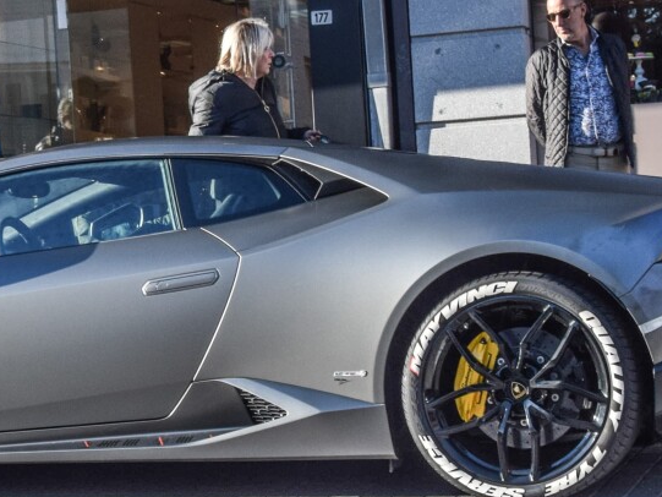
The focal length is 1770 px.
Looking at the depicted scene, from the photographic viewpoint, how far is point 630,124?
9.34 metres

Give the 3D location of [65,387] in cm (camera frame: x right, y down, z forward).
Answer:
(-94, 49, 623)

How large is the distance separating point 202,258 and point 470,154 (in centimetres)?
629

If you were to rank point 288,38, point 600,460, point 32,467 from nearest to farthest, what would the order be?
point 600,460, point 32,467, point 288,38

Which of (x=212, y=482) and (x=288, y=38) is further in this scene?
(x=288, y=38)

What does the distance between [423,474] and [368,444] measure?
79 cm

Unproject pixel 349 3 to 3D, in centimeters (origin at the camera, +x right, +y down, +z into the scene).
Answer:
(12, -171, 1244)

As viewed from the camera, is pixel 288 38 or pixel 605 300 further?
pixel 288 38

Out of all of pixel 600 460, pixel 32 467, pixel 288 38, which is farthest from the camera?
pixel 288 38

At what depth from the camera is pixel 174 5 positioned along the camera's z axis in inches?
502

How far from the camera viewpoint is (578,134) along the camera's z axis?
9.24m

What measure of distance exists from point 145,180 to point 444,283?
4.00 ft

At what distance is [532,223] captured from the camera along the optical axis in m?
6.01

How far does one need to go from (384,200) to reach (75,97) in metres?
7.11

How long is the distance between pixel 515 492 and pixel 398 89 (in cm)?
668

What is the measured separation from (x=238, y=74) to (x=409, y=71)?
3.71 metres

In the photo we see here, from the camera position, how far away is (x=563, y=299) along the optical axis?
5904 mm

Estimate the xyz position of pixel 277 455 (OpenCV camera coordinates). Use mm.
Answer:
(-186, 720, 6123)

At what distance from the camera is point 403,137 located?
487 inches

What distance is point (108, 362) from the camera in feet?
20.3

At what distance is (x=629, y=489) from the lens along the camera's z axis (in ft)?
20.7

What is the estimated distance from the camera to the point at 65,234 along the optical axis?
6.50m

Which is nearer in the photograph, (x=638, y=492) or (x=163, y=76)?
(x=638, y=492)
